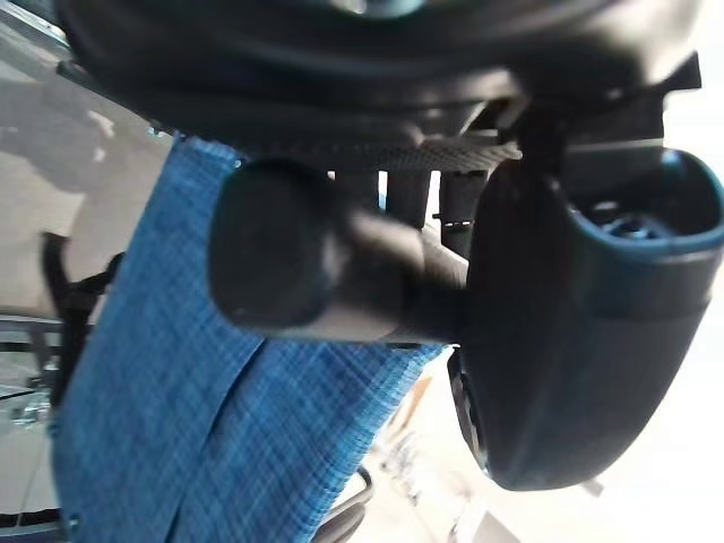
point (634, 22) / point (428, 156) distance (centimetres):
5
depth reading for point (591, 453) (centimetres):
7
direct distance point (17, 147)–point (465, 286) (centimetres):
83
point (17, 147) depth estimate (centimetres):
58
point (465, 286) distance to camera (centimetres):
10
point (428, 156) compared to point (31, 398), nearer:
point (428, 156)
